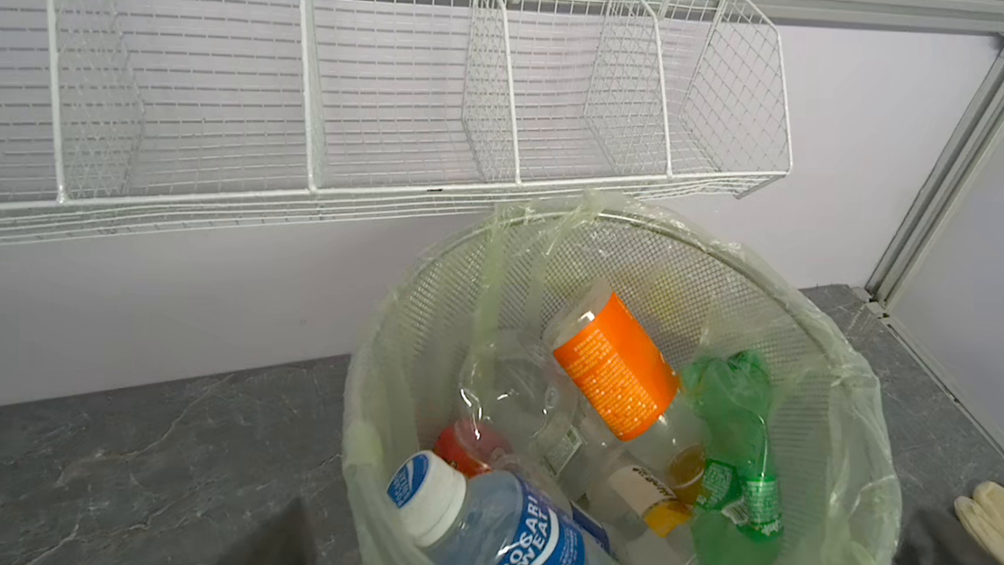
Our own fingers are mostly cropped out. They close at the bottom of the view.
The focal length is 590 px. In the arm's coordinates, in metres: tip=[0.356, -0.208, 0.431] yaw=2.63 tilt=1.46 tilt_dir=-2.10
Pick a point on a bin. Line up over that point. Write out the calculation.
Bin: pixel (847, 517)
Where the gripper would land: below the picture
Offset right in the picture ~ 0.146 m
Offset up in the picture ~ 0.102 m
Picture right, in the arm's axes = (cos(yaw), sin(yaw)) = (cos(2.63), sin(2.63)) = (-0.872, 0.490)
Picture up, in the arm's axes = (-sin(yaw), cos(yaw)) = (-0.490, -0.872)
Move = offset right * picture right + offset up * picture up = 0.146 * (-0.872, 0.490) + 0.102 * (-0.490, -0.872) = (-0.177, -0.017) m
New position = tip + move = (0.356, -0.208) + (-0.177, -0.017) = (0.179, -0.225) m
Length of the move = sqrt((-0.177)**2 + (-0.017)**2) = 0.178 m
Lined up before moving (within 0.02 m)? 0.178 >= 0.02, so no
